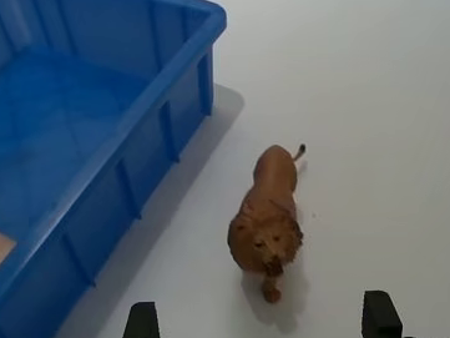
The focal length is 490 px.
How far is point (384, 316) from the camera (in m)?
0.161
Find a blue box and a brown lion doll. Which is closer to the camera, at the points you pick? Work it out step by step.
Blue box: at (41, 87), depth ≈ 35.1 cm
Brown lion doll: at (266, 237), depth ≈ 20.2 cm
Compare the depths: 20.2 < 35.1
Closer: brown lion doll
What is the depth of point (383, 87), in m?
0.370
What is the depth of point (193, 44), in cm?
27.6
